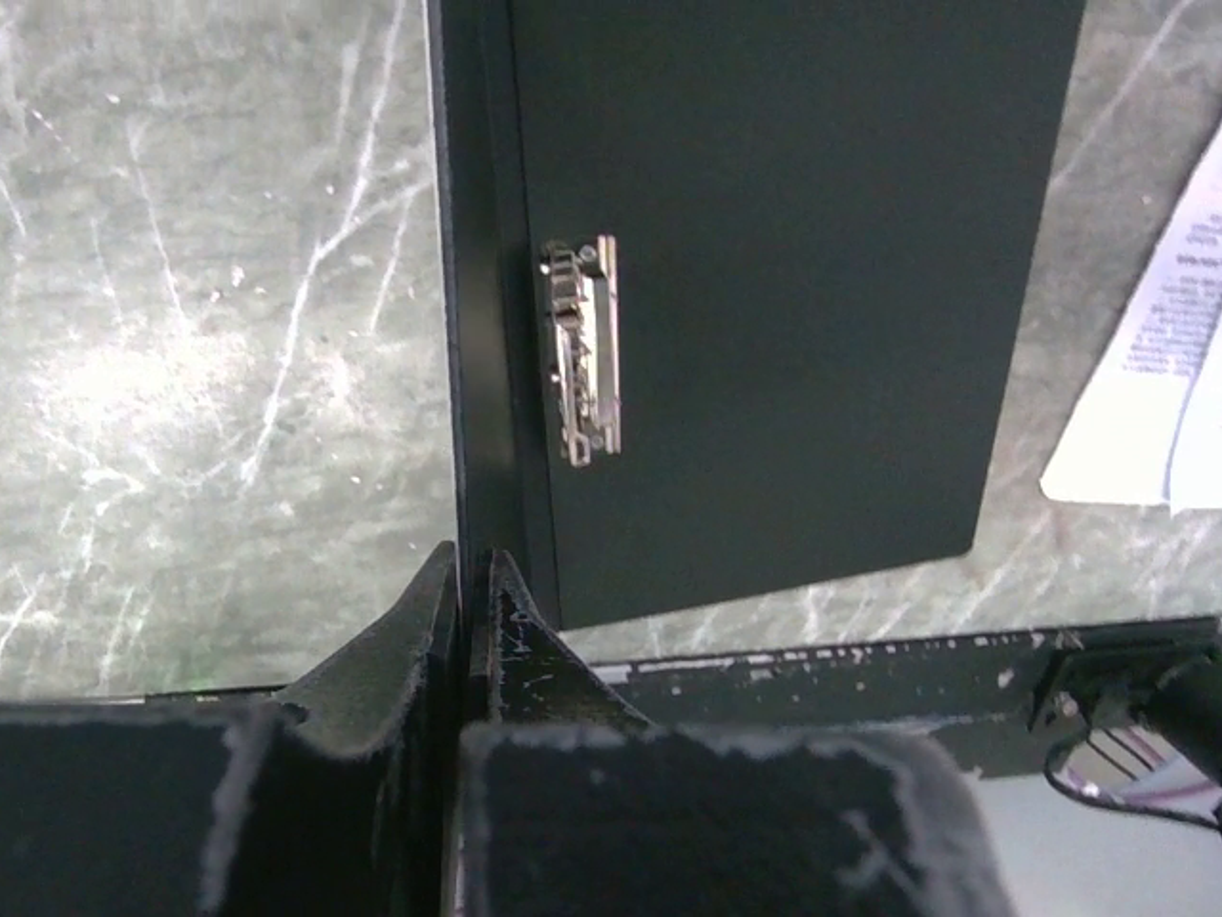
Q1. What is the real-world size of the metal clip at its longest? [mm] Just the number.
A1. 98

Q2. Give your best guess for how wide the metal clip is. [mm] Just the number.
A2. 28

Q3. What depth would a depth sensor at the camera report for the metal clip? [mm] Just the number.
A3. 335

